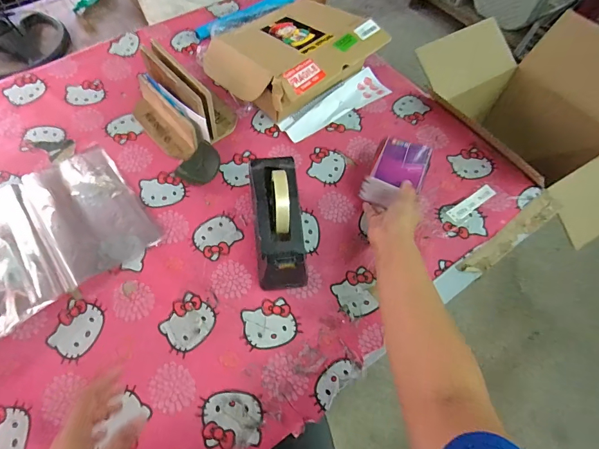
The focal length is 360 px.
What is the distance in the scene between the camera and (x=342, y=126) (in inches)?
30.24

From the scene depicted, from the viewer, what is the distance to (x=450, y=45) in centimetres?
87.0

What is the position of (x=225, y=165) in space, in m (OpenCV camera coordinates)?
(-0.145, -0.114, 0.694)

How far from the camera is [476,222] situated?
2.214ft

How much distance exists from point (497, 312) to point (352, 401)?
0.61 m

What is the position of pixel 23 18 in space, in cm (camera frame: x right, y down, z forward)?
(-101.9, -75.9, 127.5)

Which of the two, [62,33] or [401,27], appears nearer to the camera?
[62,33]

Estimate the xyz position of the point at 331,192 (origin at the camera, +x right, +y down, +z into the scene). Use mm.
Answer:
(58, -60, 686)

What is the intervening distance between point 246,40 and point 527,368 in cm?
129.9

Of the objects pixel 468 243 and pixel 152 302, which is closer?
pixel 152 302

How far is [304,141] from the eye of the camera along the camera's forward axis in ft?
2.42

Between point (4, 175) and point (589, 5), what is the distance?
2.30 metres

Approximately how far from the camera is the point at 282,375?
20.73 inches

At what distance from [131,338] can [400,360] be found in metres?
0.39

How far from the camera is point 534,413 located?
3.795ft

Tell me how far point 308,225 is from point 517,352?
40.69 inches

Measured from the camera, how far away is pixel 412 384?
408 mm

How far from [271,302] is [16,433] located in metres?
0.38

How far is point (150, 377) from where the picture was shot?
50.8 centimetres

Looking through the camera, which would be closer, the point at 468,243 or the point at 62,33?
the point at 468,243

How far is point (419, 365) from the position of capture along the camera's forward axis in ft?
1.37

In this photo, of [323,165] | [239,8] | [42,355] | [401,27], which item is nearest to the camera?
[42,355]

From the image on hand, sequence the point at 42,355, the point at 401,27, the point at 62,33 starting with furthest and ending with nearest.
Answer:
the point at 401,27, the point at 62,33, the point at 42,355
